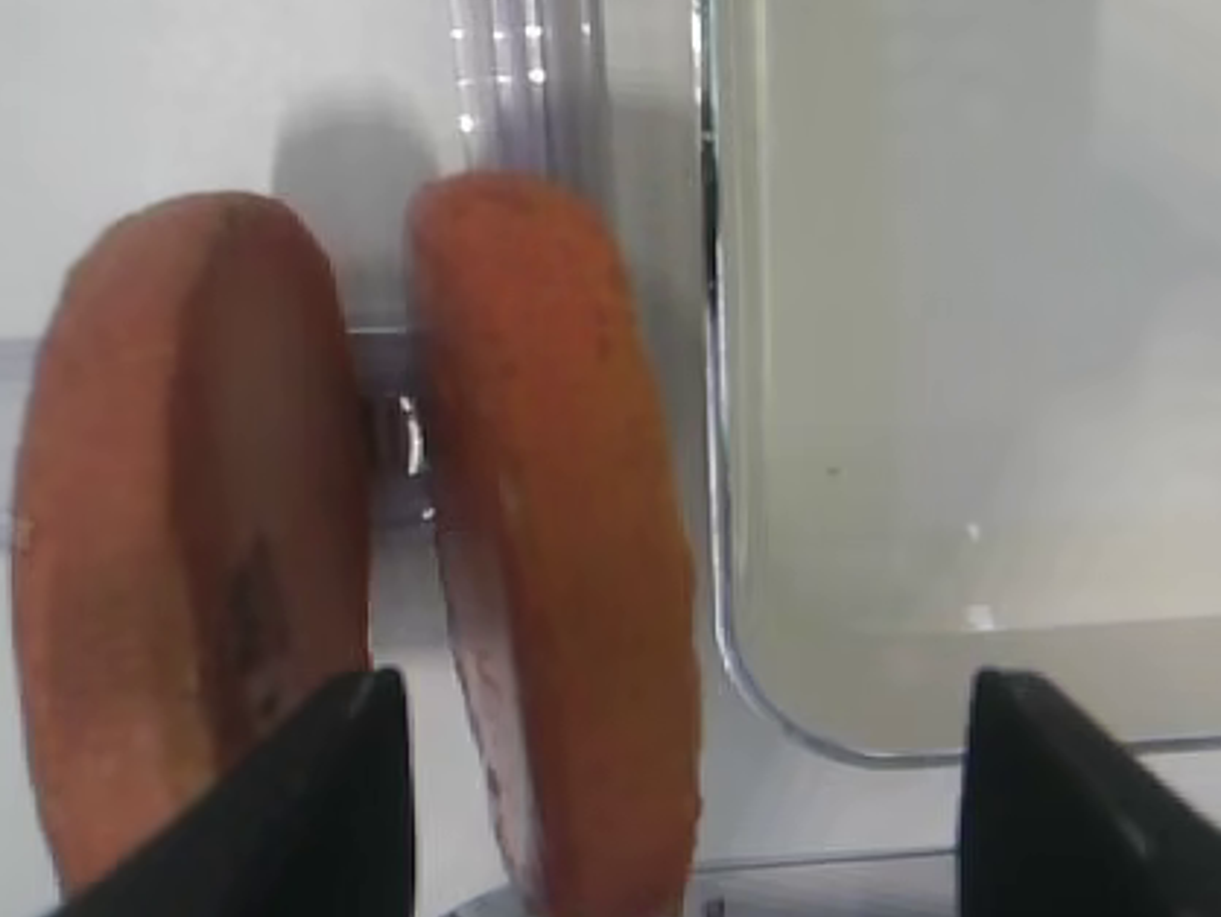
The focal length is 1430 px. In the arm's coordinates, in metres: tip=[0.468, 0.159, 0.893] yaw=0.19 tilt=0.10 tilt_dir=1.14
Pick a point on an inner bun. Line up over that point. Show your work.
Inner bun: pixel (556, 544)
Spot straight below the gripper: (678, 635)
Error right in the image ~ -0.011 m
Error up in the image ~ 0.009 m
Image right, in the arm's axes = (cos(yaw), sin(yaw)) = (cos(0.19), sin(0.19)) = (0.982, 0.189)
Image up, in the arm's axes = (-sin(yaw), cos(yaw)) = (-0.189, 0.982)
Move = error right * image right + error up * image up = -0.011 * (0.982, 0.189) + 0.009 * (-0.189, 0.982) = (-0.013, 0.007) m
New position = tip + move = (0.468, 0.159) + (-0.013, 0.007) = (0.455, 0.166) m
Distance to move = sqrt((-0.013)**2 + 0.007**2) = 0.015 m
Already lined up (within 0.02 m)? 0.015 < 0.02, so yes
